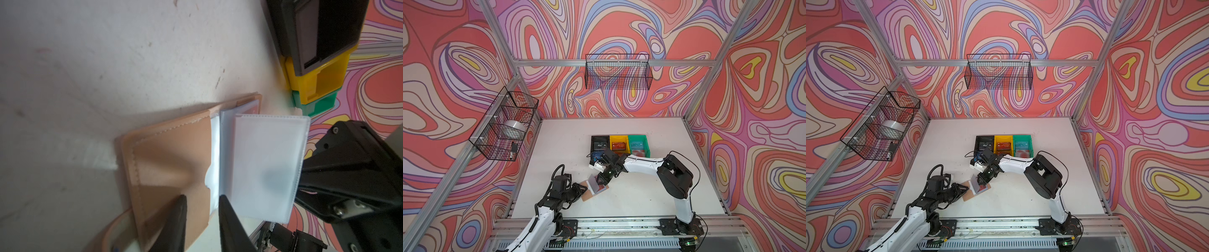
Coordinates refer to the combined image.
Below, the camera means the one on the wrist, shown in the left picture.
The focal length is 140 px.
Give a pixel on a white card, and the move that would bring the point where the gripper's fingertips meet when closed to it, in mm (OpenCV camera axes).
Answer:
[214,153], offset (11, -28, 22)

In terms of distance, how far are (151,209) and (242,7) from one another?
0.146 metres

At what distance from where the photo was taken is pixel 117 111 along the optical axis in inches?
2.42

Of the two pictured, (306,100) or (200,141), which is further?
(306,100)

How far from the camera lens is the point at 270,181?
0.383 ft

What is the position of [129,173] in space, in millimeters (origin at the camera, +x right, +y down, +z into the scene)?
(-35, 22, 68)

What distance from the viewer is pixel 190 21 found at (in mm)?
77

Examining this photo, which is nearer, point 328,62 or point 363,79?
point 328,62

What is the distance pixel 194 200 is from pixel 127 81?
9.0cm

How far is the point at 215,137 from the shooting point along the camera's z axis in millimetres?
113

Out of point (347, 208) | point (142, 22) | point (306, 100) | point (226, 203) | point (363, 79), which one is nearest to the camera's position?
point (142, 22)

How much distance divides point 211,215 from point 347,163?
0.402ft

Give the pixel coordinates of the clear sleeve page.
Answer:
(268, 153)

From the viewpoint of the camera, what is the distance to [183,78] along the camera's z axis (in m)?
0.082

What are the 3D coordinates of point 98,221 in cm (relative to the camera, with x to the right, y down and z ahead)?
(-4.9, 4.3, 6.6)

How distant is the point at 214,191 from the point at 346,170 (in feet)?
0.359

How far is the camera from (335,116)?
667mm

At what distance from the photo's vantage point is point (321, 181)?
4.33 inches

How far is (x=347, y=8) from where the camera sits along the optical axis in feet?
0.581
